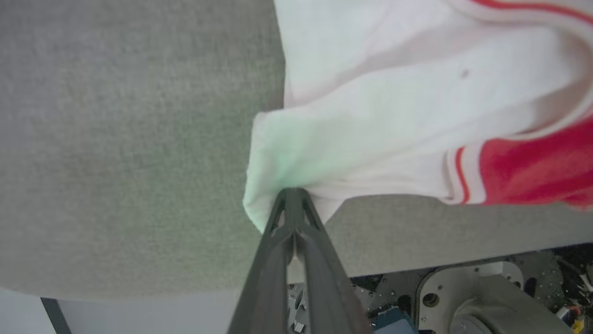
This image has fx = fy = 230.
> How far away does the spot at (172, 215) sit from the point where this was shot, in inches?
I'd say 4.9in.
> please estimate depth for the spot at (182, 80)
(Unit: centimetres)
The depth is 10.6cm.
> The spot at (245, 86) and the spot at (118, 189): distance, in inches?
I get 3.6in.
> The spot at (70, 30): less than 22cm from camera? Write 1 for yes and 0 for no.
1
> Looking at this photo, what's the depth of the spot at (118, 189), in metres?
Estimated at 0.122m.
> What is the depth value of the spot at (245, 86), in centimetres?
About 10.4cm.
